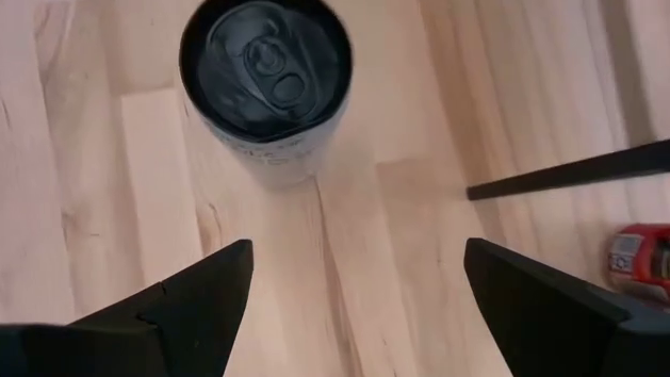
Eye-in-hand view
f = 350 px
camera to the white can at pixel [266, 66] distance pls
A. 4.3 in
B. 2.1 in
A. 4.3 in

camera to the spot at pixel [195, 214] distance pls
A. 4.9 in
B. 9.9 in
B. 9.9 in

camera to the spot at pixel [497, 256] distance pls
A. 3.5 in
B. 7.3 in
A. 3.5 in

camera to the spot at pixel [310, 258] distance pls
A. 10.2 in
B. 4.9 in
A. 10.2 in

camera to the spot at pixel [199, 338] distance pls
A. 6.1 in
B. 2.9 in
B. 2.9 in

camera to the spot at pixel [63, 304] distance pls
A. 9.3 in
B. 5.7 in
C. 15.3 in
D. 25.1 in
A. 9.3 in

